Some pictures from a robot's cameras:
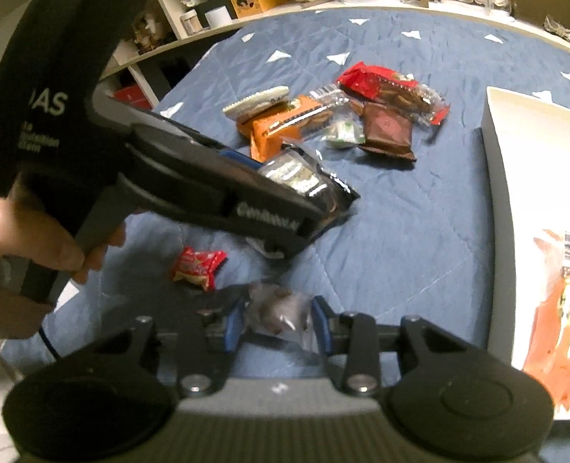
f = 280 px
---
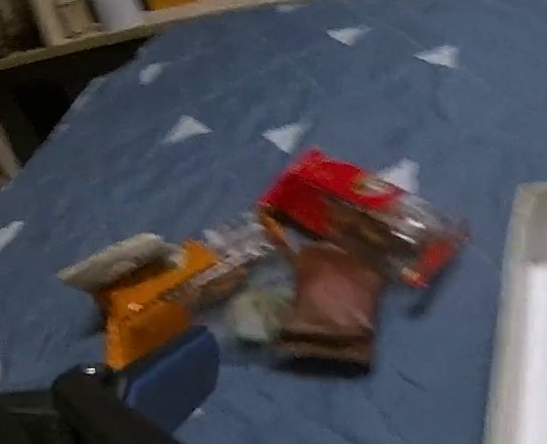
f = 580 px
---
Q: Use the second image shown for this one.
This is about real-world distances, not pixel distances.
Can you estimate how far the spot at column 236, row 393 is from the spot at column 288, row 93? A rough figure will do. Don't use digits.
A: two hundred seventy-six millimetres
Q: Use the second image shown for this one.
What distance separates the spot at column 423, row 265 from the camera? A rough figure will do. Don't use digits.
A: two hundred ninety-nine millimetres
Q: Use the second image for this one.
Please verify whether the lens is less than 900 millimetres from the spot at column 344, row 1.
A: yes
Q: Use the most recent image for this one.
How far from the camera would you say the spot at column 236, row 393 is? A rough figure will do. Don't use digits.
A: two hundred ninety-five millimetres
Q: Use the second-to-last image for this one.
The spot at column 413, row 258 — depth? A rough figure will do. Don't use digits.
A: one hundred eighty millimetres
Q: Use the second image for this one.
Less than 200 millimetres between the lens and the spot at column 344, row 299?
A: no
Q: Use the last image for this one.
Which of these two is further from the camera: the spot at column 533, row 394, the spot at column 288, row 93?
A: the spot at column 288, row 93
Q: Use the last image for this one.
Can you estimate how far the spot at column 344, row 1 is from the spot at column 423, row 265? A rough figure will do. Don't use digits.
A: three hundred ninety-nine millimetres
